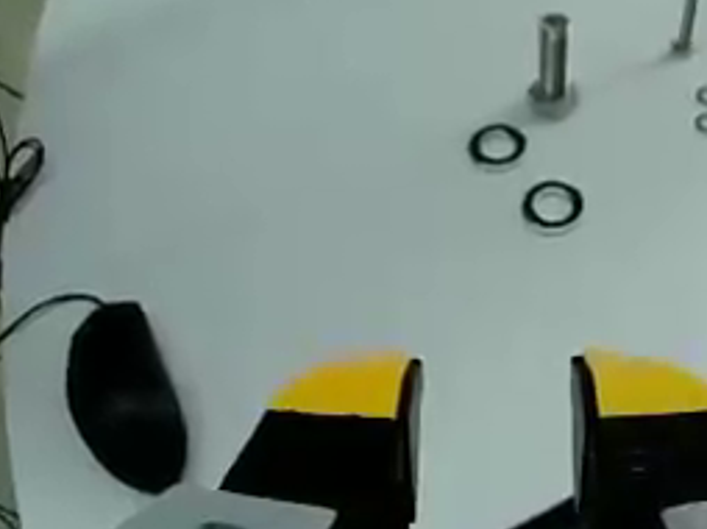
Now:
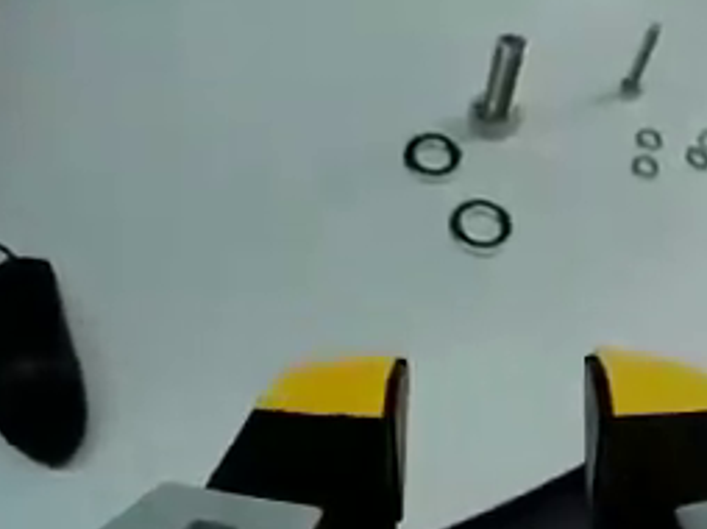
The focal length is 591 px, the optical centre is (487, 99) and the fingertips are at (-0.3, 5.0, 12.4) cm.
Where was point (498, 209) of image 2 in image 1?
[568, 187]
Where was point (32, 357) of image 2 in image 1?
[130, 395]
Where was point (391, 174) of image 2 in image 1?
[457, 169]
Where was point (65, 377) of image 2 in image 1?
[164, 408]
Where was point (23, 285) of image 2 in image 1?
[116, 329]
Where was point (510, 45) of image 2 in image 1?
[554, 25]
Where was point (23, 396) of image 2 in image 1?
[125, 433]
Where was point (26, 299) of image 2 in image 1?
[120, 341]
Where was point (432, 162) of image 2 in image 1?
[498, 152]
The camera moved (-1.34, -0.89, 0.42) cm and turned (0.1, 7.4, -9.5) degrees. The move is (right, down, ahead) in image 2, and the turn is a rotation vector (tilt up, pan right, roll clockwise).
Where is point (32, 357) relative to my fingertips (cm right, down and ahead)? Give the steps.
In image 1: (130, 395)
Lens distortion: too large to triangulate
Depth ≈ 20.3 cm
Right of the camera ≈ -22.3 cm
Down from the camera ≈ 12.6 cm
Offset = (right, down, depth) - fingertips = (-22.3, 12.6, 20.3) - (-0.3, 5.0, 12.4) = (-22.0, 7.6, 7.9) cm
Between the fingers? no
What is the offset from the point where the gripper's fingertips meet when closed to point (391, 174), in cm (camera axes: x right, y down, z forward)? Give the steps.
In image 1: (457, 169)
Lens distortion: too large to triangulate
Depth ≈ 34.7 cm
Right of the camera ≈ -5.8 cm
Down from the camera ≈ 4.4 cm
Offset = (right, down, depth) - fingertips = (-5.8, 4.4, 34.7) - (-0.3, 5.0, 12.4) = (-5.5, -0.6, 22.3) cm
Between the fingers? no
